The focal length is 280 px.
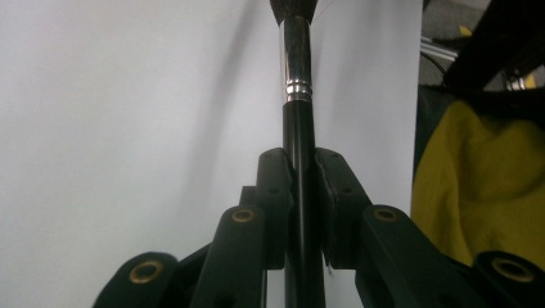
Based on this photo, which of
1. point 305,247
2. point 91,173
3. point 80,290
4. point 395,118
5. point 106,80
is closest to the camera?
point 305,247

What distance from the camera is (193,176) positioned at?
159mm

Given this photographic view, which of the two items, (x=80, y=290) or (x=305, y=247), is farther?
(x=80, y=290)

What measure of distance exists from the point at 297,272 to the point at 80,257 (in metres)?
0.115

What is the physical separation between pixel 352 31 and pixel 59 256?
242mm

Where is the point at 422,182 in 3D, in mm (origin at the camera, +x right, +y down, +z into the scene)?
(138, 27, 253)

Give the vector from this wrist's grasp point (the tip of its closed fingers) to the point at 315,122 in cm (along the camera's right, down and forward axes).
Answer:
(1.9, -2.7, 7.3)

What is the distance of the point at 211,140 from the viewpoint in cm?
16.9

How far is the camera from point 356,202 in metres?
0.073

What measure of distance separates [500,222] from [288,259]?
21.8cm

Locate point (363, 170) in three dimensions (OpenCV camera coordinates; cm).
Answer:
(5.8, 1.1, 17.6)

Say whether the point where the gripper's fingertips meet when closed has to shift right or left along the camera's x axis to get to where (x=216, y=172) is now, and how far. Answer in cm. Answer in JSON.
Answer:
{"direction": "left", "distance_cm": 4.3}

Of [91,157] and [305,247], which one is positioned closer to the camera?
[305,247]

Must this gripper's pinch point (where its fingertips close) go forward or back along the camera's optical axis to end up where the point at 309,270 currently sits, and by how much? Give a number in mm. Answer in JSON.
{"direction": "back", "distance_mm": 31}

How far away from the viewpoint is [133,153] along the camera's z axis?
15.9 cm

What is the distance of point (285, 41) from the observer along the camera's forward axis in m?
0.107

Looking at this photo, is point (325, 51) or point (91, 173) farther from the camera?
point (325, 51)

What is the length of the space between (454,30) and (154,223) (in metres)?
1.536

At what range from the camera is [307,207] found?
88mm

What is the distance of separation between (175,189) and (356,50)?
0.552 feet

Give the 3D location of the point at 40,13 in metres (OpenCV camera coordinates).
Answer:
(-0.155, -0.094, 0.185)

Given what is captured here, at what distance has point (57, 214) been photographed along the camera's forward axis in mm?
140

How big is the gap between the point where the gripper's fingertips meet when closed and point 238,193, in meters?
0.057

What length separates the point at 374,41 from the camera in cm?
22.3

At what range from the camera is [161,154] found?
0.528 ft

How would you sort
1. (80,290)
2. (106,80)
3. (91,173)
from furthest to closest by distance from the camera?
(106,80), (91,173), (80,290)

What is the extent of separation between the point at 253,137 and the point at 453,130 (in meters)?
0.227
